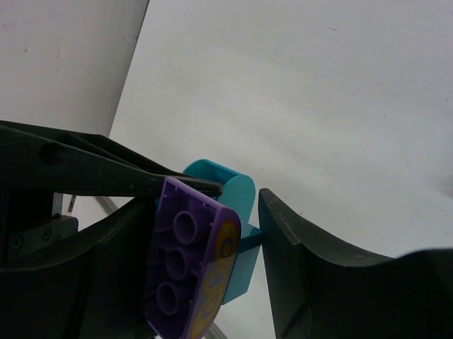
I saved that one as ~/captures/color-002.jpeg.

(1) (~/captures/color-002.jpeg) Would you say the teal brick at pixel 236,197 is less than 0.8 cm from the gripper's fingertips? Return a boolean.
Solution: False
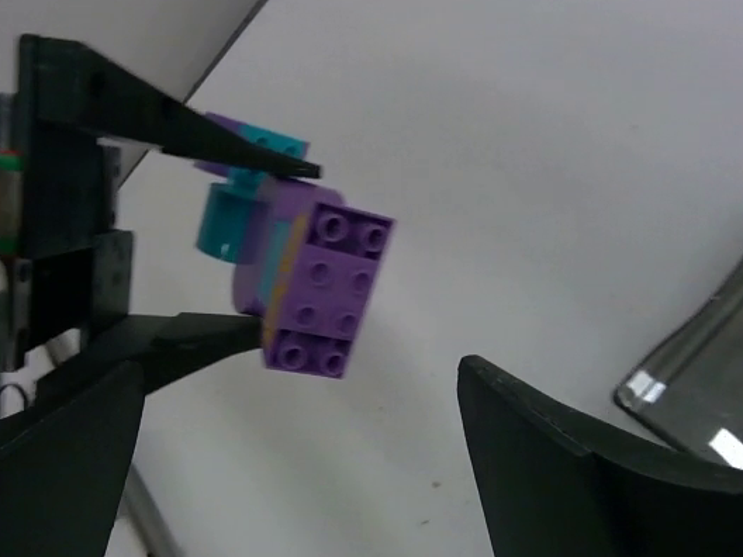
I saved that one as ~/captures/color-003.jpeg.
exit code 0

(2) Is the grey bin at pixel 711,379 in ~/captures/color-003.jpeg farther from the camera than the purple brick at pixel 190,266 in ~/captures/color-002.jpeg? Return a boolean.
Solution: True
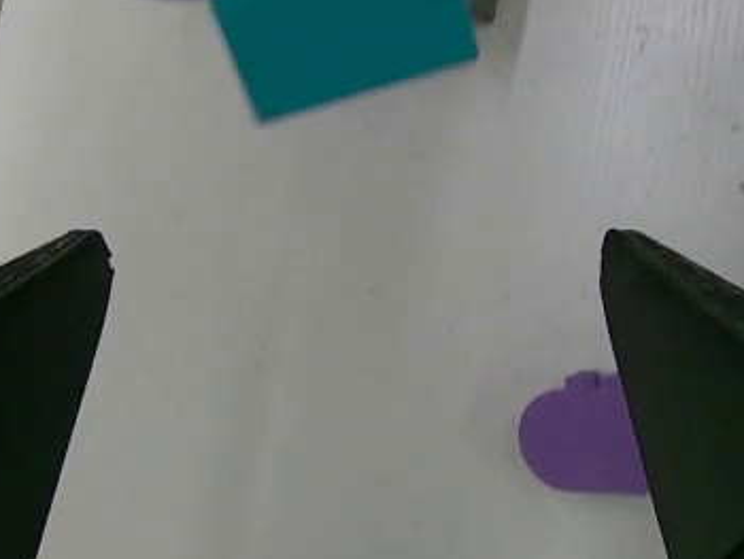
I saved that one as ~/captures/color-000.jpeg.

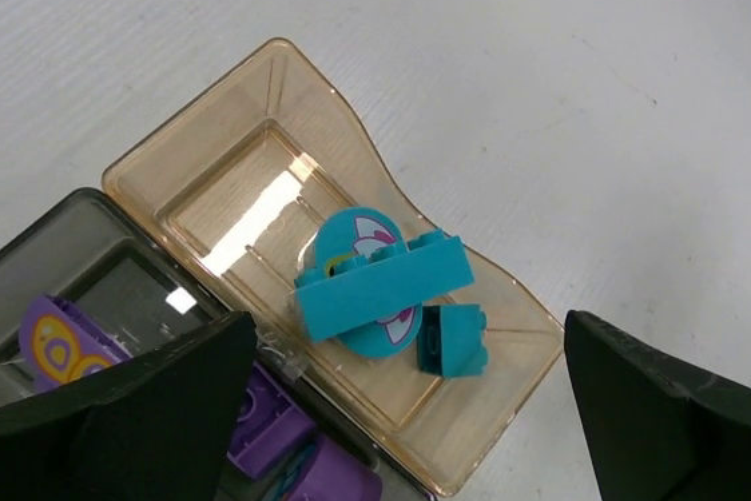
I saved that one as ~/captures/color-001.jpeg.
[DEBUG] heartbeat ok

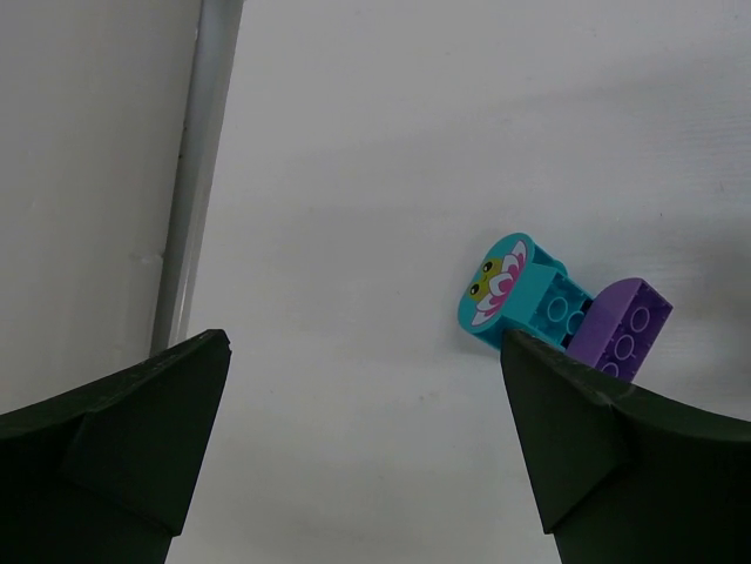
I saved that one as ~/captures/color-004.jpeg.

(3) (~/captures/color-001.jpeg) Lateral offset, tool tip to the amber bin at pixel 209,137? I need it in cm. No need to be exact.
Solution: left 8
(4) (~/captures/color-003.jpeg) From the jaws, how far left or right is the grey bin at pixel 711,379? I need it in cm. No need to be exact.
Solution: right 24
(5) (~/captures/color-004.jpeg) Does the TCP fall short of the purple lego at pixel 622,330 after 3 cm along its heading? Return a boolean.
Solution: True
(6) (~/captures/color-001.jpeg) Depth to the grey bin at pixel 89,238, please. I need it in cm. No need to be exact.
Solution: 18
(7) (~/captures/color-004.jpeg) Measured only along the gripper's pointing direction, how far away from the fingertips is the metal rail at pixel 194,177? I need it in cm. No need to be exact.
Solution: 27
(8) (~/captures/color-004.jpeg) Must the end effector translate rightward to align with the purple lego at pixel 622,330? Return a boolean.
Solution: True
